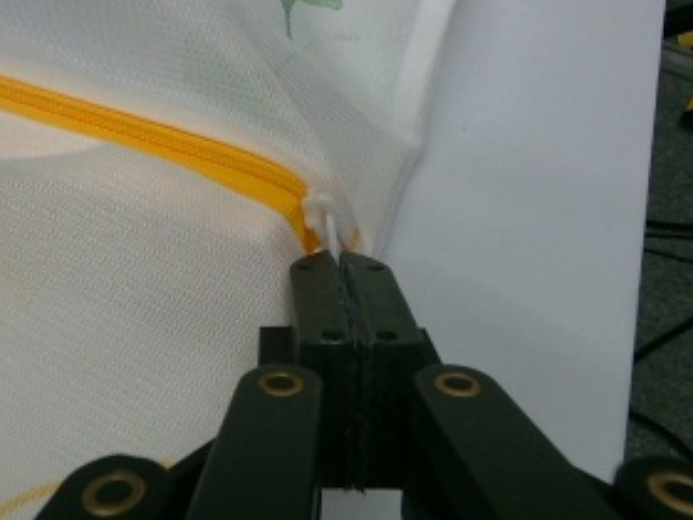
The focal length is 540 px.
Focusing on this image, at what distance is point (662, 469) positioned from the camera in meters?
0.06

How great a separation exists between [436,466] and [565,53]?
0.18 m

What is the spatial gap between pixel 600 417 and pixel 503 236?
0.174 feet

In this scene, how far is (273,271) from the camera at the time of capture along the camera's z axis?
0.12 m

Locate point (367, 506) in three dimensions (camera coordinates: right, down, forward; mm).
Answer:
(4, 49, 107)

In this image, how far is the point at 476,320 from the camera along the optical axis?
0.478 ft

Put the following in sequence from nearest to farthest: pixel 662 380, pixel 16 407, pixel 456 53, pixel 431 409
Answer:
pixel 431 409 → pixel 16 407 → pixel 456 53 → pixel 662 380

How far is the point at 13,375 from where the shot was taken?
0.315ft

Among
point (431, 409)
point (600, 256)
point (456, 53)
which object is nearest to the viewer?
point (431, 409)

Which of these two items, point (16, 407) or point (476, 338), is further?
point (476, 338)

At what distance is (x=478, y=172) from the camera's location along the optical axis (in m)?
0.17

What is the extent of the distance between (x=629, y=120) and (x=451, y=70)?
62 mm

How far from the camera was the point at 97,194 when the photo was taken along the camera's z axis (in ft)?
0.41

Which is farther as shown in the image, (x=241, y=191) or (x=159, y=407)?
(x=241, y=191)

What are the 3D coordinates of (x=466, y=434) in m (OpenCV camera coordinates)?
(0.014, 0.020, 0.063)

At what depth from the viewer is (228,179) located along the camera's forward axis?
0.13 metres

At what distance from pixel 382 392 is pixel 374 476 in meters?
0.01

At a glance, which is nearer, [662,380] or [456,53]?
[456,53]

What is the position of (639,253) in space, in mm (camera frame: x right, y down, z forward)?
(85, -2, 167)

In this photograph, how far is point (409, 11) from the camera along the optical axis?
0.639ft

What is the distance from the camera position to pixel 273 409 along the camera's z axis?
65mm

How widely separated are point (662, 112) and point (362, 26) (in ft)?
3.72

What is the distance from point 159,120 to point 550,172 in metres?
0.12
